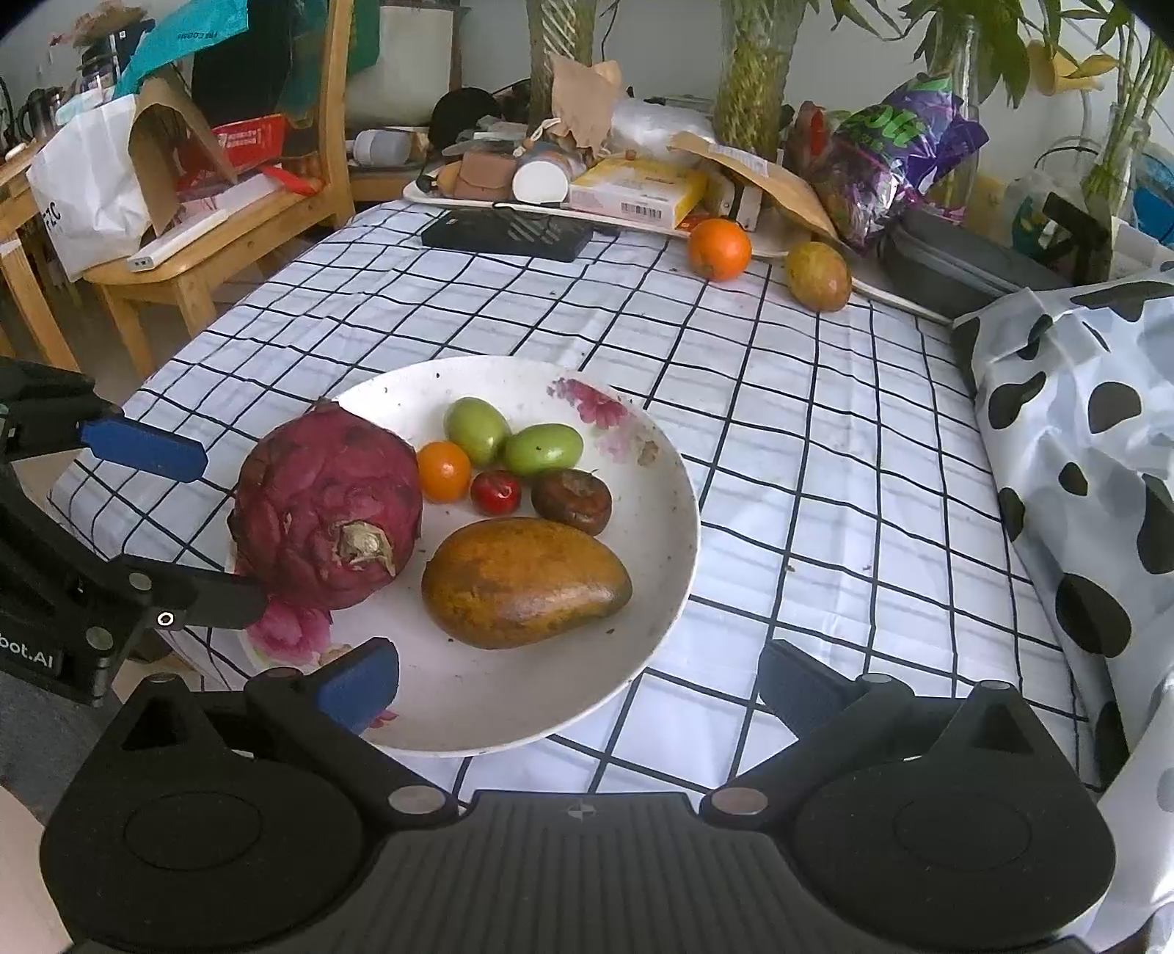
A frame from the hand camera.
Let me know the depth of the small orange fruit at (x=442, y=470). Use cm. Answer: 24.0 cm
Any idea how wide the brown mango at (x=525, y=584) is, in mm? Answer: 47 mm
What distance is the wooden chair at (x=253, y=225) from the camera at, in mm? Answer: 656 mm
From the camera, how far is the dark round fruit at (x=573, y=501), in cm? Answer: 23.2 cm
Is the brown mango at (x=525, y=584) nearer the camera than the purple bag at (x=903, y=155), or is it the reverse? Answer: the brown mango
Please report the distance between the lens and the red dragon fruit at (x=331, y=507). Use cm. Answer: 17.5 cm
